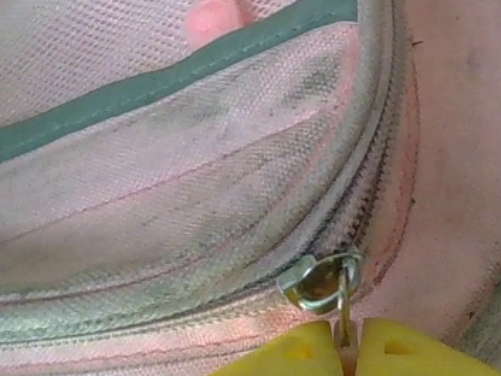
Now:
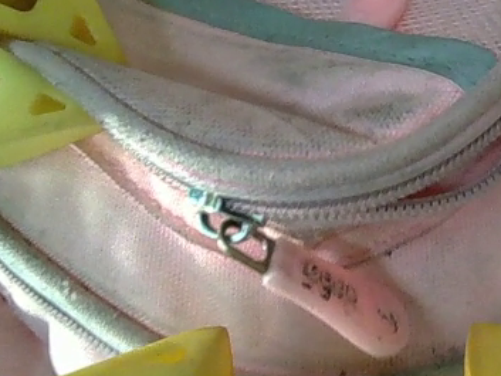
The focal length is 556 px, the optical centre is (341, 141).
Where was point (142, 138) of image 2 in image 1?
moved
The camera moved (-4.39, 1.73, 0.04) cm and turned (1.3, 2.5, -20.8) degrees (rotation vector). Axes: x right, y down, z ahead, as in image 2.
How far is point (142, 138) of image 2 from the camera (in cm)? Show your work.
In image 1: it moved, so can't triangulate
Depth ≈ 9.1 cm
